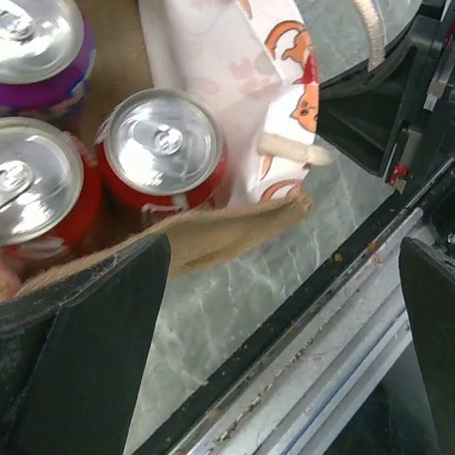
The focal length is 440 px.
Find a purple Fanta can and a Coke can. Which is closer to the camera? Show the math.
Purple Fanta can: pixel (13, 36), depth ≈ 18.5 cm
Coke can: pixel (161, 149), depth ≈ 20.7 cm
Depths: 18.5 < 20.7
Closer to the camera: purple Fanta can
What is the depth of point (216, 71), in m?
0.270
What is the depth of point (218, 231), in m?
0.198
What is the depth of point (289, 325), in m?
0.362
